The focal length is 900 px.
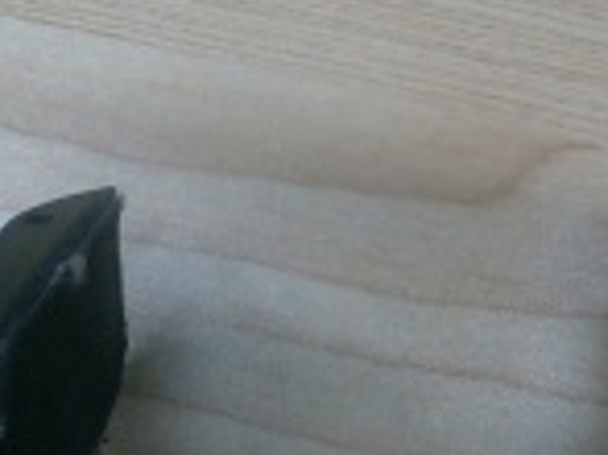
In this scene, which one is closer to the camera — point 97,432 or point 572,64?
point 97,432

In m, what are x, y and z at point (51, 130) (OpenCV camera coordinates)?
(-0.034, -0.013, 0.122)

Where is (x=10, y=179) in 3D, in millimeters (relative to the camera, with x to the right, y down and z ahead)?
(-39, -6, 119)

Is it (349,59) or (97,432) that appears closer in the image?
(97,432)

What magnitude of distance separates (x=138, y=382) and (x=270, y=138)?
0.037m

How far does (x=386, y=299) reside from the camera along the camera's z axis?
0.360 feet

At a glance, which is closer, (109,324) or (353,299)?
(109,324)

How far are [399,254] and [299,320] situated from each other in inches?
0.60

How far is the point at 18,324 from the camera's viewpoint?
0.066 meters

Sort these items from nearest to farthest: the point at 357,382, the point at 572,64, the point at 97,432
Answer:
1. the point at 97,432
2. the point at 357,382
3. the point at 572,64

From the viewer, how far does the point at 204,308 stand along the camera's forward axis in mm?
109

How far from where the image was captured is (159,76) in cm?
12.6

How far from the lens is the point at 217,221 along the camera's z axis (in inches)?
4.54

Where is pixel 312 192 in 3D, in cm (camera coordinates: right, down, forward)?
(0.1, -0.5, 11.7)

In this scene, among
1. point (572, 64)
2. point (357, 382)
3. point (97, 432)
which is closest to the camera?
point (97, 432)

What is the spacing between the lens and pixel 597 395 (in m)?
0.104

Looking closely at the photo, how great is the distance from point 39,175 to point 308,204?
3.6 cm

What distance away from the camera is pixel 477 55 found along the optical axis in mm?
128

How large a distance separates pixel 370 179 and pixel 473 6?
34 mm

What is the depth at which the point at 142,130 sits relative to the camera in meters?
0.122

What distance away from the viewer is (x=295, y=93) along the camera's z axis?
0.125 m
